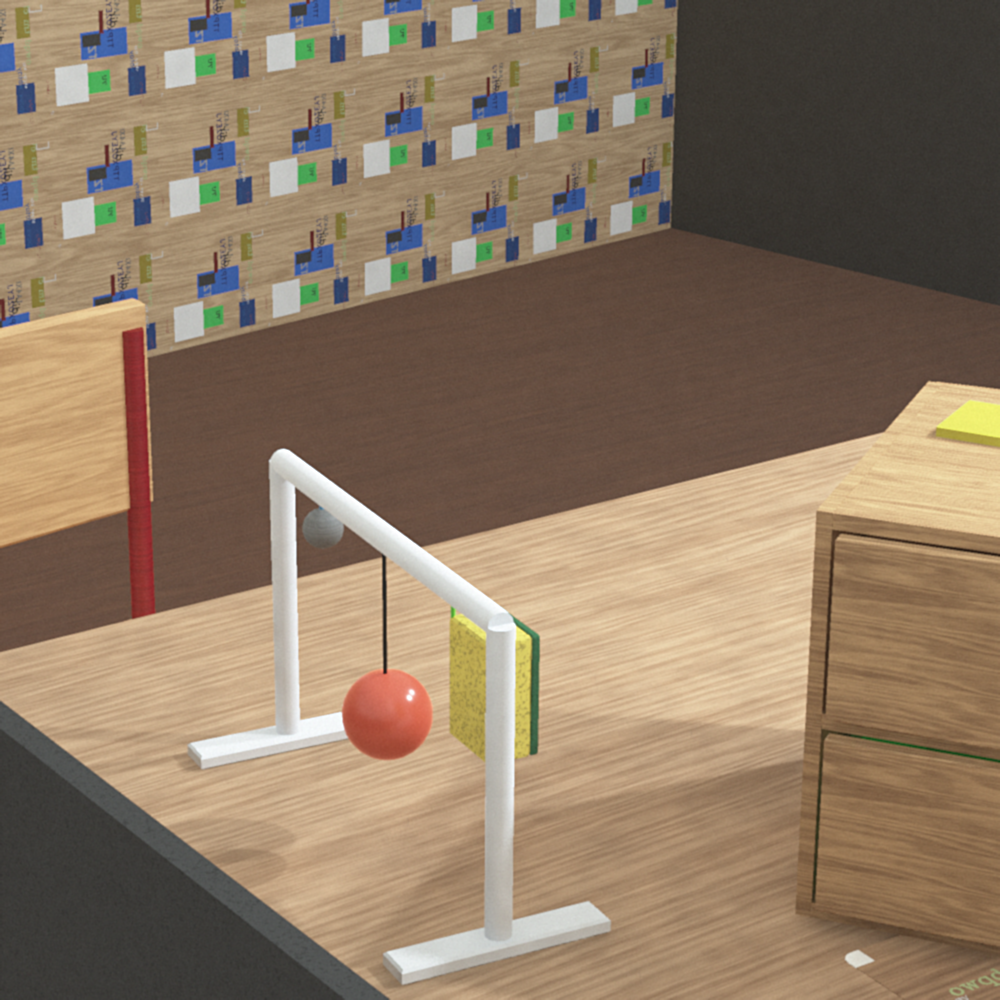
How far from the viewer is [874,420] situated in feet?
17.345

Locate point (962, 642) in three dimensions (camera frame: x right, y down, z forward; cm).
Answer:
(30.3, 9.3, 169.3)

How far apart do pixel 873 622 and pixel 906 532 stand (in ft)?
0.213

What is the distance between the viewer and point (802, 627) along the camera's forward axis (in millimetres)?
2311

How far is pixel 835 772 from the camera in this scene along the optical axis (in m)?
1.759

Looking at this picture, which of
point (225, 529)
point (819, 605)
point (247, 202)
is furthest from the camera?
point (247, 202)

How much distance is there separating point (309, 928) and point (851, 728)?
1.311ft

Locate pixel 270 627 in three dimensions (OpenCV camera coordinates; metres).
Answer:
(-0.204, 0.114, 2.302)

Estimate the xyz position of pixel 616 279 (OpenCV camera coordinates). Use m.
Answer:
(0.285, -0.539, 6.312)

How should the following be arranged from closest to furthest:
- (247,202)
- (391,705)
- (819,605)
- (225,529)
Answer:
(819,605), (391,705), (225,529), (247,202)

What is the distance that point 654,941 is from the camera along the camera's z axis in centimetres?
178.3

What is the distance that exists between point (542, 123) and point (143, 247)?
1.234 meters

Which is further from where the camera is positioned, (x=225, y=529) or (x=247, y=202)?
(x=247, y=202)

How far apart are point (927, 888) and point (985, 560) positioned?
0.244 meters

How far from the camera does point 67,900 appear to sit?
169.0 cm

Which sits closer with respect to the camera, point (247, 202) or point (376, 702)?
point (376, 702)

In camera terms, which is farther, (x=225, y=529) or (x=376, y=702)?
(x=225, y=529)

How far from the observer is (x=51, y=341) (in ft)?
9.422

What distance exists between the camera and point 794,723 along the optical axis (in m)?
2.120

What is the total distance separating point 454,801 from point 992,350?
3989 mm

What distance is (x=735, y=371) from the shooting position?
560.0 cm

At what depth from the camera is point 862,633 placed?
67.65 inches

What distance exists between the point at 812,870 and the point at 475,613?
1.034ft
